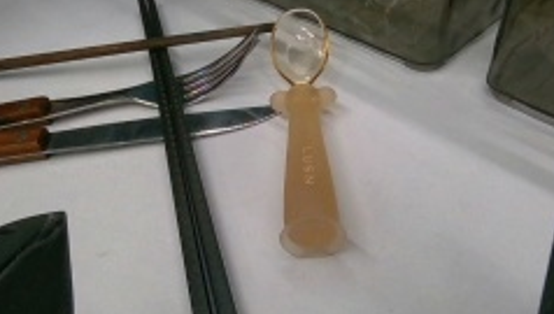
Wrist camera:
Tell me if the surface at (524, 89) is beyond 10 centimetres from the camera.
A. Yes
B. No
A. Yes
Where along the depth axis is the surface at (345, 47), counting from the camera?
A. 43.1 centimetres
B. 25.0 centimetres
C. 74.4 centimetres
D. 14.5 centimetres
B. 25.0 centimetres
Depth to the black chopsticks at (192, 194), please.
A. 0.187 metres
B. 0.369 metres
A. 0.187 metres
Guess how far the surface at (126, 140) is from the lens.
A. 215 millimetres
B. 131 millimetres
A. 215 millimetres
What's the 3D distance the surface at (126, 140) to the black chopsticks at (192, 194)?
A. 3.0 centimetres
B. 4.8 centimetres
B. 4.8 centimetres
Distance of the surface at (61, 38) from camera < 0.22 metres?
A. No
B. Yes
A. No
